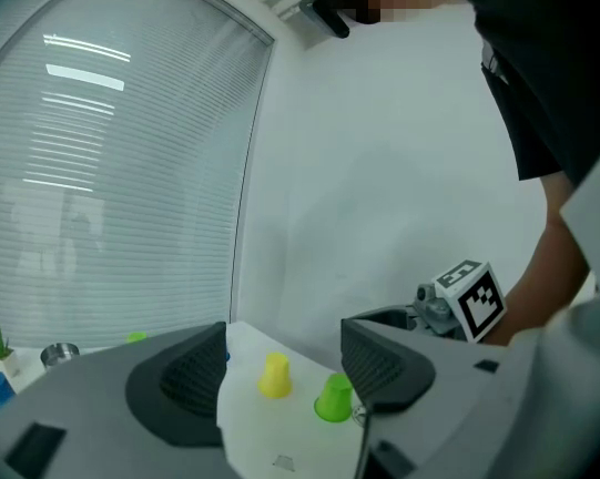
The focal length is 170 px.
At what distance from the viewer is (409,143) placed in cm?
52.3

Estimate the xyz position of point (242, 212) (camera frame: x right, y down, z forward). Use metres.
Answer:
(-0.221, -0.106, 0.615)

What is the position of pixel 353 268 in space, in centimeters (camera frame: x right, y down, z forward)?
(19.7, 10.8, 60.4)

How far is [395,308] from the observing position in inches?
8.66

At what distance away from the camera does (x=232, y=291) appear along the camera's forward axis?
596 mm

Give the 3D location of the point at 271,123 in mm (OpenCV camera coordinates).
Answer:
(-126, -543, 681)

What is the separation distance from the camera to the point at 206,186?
510mm

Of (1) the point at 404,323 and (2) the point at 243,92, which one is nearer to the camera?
(1) the point at 404,323

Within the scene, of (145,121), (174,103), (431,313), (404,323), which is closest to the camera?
(431,313)

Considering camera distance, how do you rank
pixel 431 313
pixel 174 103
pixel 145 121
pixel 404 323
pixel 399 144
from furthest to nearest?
pixel 399 144
pixel 174 103
pixel 145 121
pixel 404 323
pixel 431 313

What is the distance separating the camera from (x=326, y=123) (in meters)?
0.717

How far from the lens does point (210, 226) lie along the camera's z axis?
0.532 m

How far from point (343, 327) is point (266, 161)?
2.367ft

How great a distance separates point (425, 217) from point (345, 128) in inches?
19.87

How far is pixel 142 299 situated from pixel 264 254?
0.475 m

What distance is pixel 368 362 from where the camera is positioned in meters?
0.066

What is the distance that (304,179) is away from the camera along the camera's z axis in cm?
74.8

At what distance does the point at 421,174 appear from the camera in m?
0.500

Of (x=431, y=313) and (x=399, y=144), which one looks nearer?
(x=431, y=313)

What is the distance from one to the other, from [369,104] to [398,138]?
22.9cm

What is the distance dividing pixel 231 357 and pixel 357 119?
38.82 inches

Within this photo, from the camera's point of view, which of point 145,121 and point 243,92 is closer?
point 145,121

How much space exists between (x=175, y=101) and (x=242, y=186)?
395 millimetres
